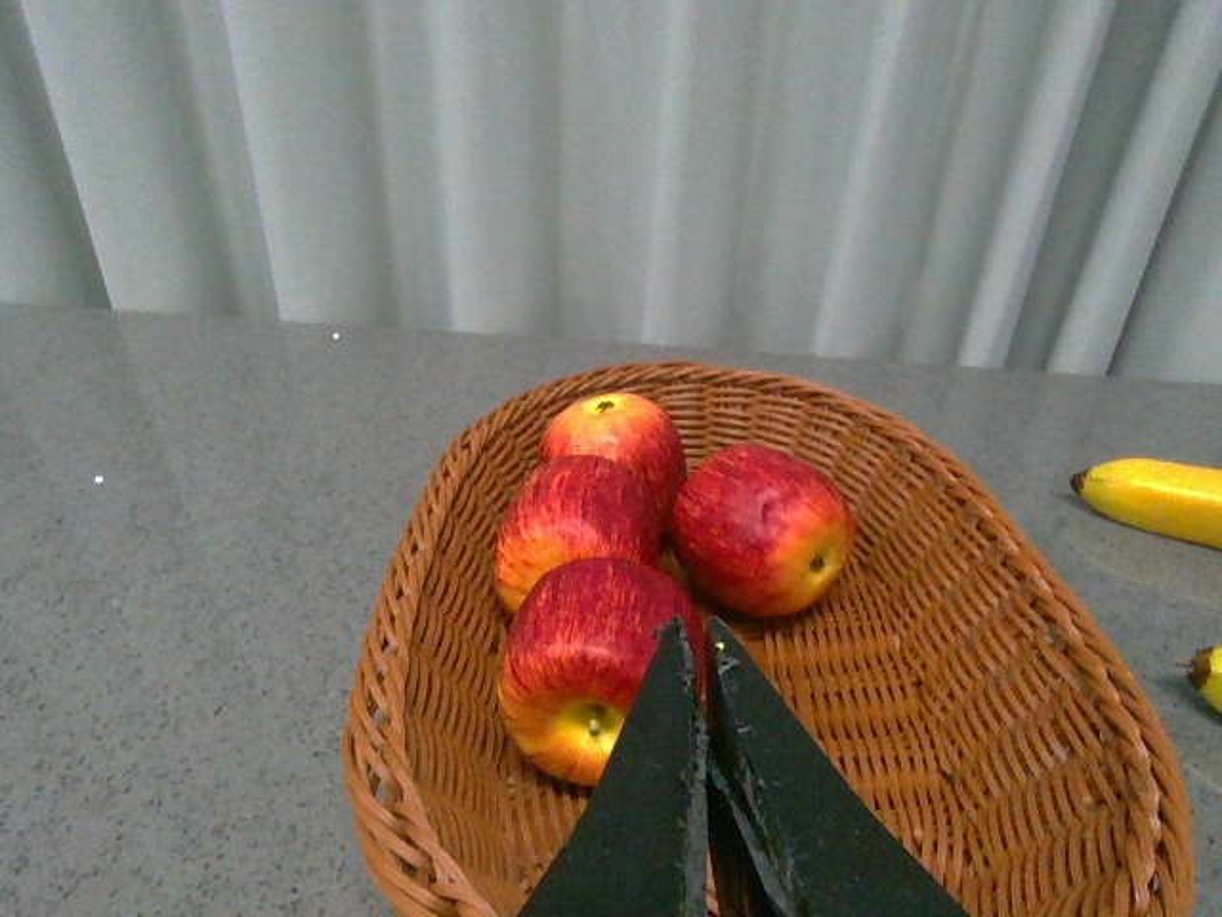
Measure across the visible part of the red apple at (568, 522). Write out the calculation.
Physical size ~ 6.6 cm
Edge pixels: (495, 548), (652, 493)
Size in the image = sqrt((652 - 495)**2 + (548 - 493)**2) = 166 px
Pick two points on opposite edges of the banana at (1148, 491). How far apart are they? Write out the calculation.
Physical size ~ 4.0 cm
Edge pixels: (1143, 530), (1154, 459)
Size in the image = sqrt((1154 - 1143)**2 + (530 - 459)**2) = 72 px
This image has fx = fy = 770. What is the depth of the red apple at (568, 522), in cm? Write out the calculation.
Depth = focal length * physical size / size in the image = 770 * 6.6 / 166 = 30.6 cm
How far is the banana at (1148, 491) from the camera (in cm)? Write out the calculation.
Depth = focal length * physical size / size in the image = 770 * 4.0 / 72 = 42.8 cm
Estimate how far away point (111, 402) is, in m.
0.51
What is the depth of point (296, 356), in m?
0.58
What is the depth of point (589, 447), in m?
0.33
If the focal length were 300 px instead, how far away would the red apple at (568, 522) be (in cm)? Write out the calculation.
Depth = focal length * physical size / size in the image = 300 * 6.6 / 166 = 11.9 cm
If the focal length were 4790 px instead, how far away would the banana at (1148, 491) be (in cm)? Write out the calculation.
Depth = focal length * physical size / size in the image = 4790 * 4.0 / 72 = 266.1 cm
